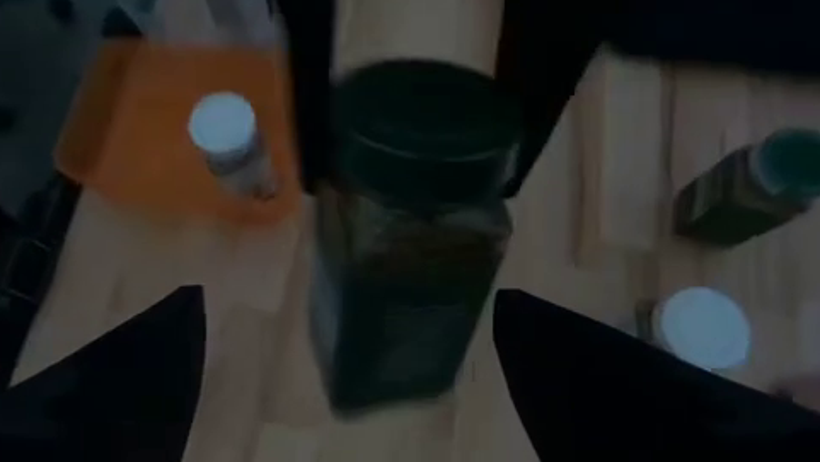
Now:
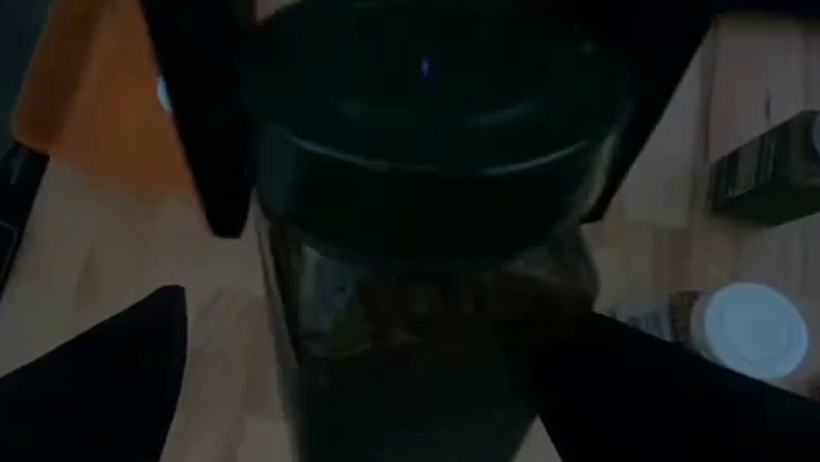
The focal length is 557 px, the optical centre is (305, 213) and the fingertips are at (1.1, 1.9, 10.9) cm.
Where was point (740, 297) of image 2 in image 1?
[691, 300]
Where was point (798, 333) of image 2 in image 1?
[741, 331]
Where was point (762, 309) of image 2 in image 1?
[711, 311]
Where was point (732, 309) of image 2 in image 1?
[684, 310]
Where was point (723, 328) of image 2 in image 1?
[678, 327]
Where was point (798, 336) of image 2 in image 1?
[741, 337]
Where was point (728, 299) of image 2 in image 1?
[681, 301]
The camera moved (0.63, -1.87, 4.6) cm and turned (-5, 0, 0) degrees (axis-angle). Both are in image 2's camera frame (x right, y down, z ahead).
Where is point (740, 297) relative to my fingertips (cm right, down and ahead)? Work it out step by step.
Same point in image 1: (691, 300)
Lens distortion: small
With the camera's turn undone = (691, 300) rotated by (5, 0, 0) degrees = (687, 251)
Disparity in x = 687 - 740 = -53 px
Pixels from centre = 687 - 305 = 382 px
Depth = (focal length × move right - pixels from centre × move ahead) / disparity = (557 × 0.63 - 382 × 4.6) / (-53) = (350.91 - 1757.2) / (-53) = -1406.29 / (-53) = 26.5 cm
Right of the camera ≈ 21.0 cm
Down from the camera ≈ 4.1 cm
From the fingertips = (right, down, depth) - fingertips = (21.0, 4.1, 26.5) - (1.1, 1.9, 10.9) = (19.9, 2.2, 15.6) cm
Between the fingers? no
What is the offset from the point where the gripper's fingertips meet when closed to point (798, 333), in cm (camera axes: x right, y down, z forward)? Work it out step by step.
Same point in image 1: (741, 331)
Lens distortion: small
With the camera's turn undone = (741, 331) rotated by (5, 0, 0) degrees = (735, 281)
Disparity in x = 735 - 798 = -63 px
Pixels from centre = 735 - 305 = 430 px
Depth = (focal length × move right - pixels from centre × move ahead) / disparity = (557 × 0.63 - 430 × 4.6) / (-63) = (350.91 - 1978) / (-63) = -1627.09 / (-63) = 25.8 cm
Right of the camera ≈ 23.2 cm
Down from the camera ≈ 5.6 cm
From the fingertips = (right, down, depth) - fingertips = (23.2, 5.6, 25.8) - (1.1, 1.9, 10.9) = (22.1, 3.7, 14.9) cm
Between the fingers? no
